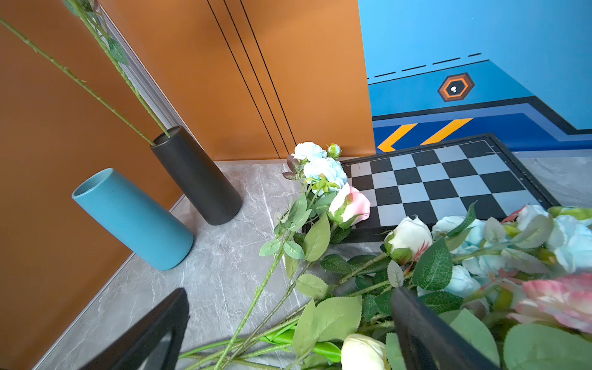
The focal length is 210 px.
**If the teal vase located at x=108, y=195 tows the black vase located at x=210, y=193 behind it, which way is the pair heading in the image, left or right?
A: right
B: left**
B

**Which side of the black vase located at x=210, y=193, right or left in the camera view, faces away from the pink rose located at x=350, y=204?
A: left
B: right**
A

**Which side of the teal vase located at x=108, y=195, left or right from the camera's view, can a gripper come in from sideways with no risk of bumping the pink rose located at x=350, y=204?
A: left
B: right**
A

